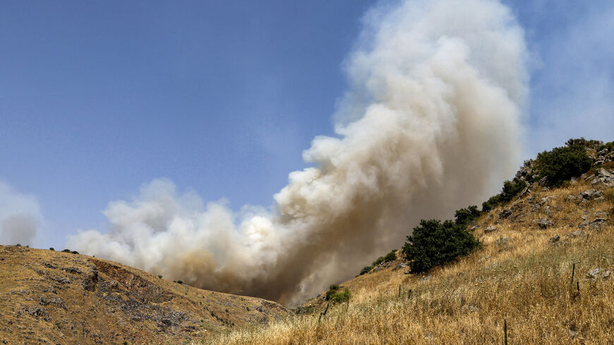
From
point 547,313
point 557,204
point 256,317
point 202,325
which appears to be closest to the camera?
point 547,313

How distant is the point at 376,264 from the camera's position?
48.2 metres

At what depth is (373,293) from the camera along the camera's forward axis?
17172 millimetres

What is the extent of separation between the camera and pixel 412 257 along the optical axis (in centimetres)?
2145

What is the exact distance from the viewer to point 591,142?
33062 mm

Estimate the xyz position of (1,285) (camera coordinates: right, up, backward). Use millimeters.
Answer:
(-22252, -8213, -22453)

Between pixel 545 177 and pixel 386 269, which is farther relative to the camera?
pixel 386 269

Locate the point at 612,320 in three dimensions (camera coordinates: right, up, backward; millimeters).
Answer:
(5760, -2791, -5812)

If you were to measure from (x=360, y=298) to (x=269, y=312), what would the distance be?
1421 inches

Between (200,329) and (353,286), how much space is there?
16.2 m

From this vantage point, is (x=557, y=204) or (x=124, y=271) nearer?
(x=557, y=204)

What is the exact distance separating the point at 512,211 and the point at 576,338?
25.4 m

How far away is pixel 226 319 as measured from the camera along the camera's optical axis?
39.8 meters

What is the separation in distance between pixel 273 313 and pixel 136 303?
68.2 feet

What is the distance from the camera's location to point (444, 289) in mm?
10211

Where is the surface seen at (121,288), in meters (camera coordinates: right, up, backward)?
(-19.71, -12.34, -32.72)

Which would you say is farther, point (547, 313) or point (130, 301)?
point (130, 301)

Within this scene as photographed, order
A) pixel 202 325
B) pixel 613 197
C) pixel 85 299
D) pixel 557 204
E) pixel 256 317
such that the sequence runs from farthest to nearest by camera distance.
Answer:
pixel 256 317, pixel 202 325, pixel 85 299, pixel 557 204, pixel 613 197

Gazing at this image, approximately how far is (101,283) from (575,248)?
3750cm

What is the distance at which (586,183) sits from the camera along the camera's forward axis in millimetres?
23906

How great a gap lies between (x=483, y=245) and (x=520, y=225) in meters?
5.37

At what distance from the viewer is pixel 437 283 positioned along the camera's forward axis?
12.5m

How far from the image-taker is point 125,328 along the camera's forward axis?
2641 cm
